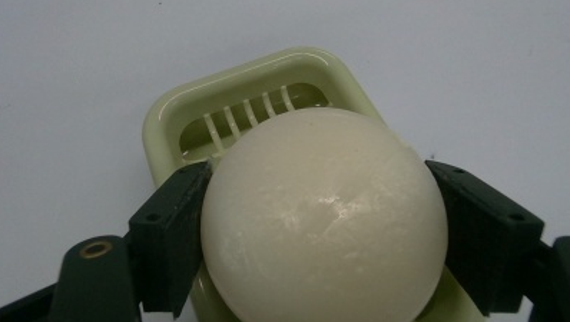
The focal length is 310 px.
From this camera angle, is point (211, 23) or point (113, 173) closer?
point (113, 173)

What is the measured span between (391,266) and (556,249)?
0.107 feet

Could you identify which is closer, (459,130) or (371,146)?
(371,146)

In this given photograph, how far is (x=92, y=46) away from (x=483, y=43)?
8.53 inches

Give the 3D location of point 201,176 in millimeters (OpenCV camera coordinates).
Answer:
(-23, 4, 86)

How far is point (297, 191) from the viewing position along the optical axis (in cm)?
7.1

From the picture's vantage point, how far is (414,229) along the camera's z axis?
71mm

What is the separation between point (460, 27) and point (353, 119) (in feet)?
0.462

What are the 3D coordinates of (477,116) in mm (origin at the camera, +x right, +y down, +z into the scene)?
(96, -22, 155)

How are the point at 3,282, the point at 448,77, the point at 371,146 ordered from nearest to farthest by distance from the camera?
1. the point at 371,146
2. the point at 3,282
3. the point at 448,77

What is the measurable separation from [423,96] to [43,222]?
18.7 cm

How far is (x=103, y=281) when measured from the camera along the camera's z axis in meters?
0.055

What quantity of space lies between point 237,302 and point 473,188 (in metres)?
0.064

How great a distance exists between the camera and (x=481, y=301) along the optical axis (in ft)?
0.239

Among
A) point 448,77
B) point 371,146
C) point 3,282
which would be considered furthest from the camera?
point 448,77

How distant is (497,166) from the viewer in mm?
144

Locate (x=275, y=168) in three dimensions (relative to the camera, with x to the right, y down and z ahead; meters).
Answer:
(-0.002, 0.002, 0.075)

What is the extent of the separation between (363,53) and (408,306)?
13.6 cm

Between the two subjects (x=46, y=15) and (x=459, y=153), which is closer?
(x=459, y=153)

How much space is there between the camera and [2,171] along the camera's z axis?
142mm

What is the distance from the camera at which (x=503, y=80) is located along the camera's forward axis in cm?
16.3

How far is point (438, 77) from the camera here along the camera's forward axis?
16.4cm

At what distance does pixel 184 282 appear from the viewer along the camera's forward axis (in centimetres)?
7.3
